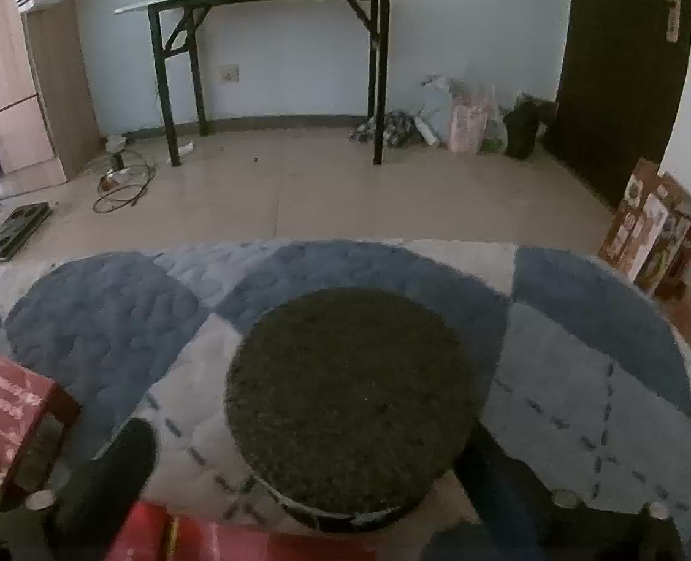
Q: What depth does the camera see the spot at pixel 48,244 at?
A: That's 100.2 cm.
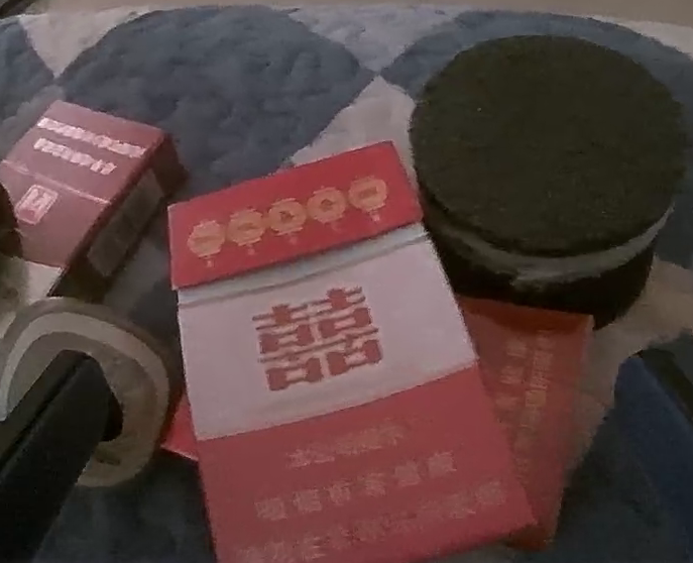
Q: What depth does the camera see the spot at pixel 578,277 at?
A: That's 13.5 cm.
